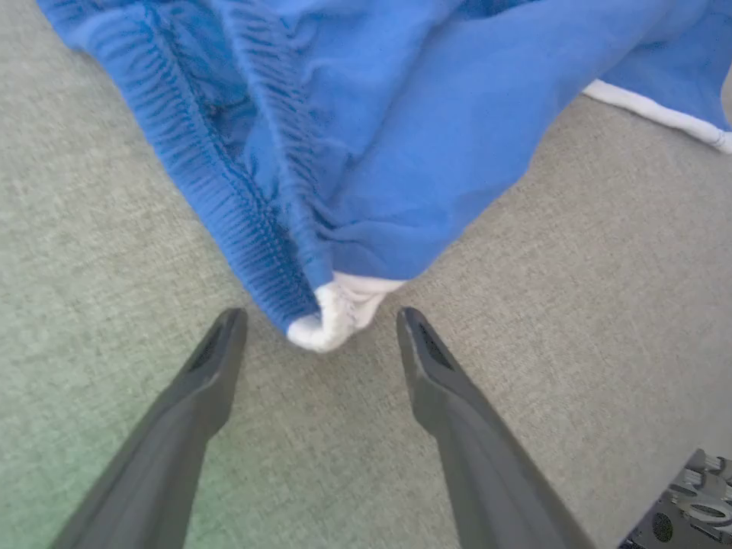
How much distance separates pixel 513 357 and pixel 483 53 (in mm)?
100

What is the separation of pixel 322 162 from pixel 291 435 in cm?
7.5

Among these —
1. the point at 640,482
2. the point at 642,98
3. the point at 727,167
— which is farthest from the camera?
the point at 727,167

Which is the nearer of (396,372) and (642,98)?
(396,372)

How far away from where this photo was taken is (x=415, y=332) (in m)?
0.10

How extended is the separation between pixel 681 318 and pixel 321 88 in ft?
0.55

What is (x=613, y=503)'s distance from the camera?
0.404 ft

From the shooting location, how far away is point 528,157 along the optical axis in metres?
0.13

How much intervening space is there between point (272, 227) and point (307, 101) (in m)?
0.04

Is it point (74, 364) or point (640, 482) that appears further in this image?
point (640, 482)

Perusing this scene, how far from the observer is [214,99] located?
4.10 inches

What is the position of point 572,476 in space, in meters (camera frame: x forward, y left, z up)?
(0.121, -0.067, -0.066)

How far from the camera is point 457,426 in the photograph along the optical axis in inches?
2.82

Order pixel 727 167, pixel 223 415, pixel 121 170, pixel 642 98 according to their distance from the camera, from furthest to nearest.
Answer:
pixel 727 167 → pixel 642 98 → pixel 121 170 → pixel 223 415

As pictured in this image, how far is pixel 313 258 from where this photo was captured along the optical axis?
0.09m

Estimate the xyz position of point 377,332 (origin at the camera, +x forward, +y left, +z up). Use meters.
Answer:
(0.114, -0.003, -0.018)

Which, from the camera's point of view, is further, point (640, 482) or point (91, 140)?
point (640, 482)

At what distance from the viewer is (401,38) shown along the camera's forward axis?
112 millimetres

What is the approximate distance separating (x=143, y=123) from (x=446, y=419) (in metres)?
0.11

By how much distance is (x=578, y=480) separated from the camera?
121 mm

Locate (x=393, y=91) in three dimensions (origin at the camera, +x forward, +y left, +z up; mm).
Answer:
(111, -8, 53)

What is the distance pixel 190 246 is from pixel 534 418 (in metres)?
0.12

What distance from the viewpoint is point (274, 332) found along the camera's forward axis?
0.342 ft
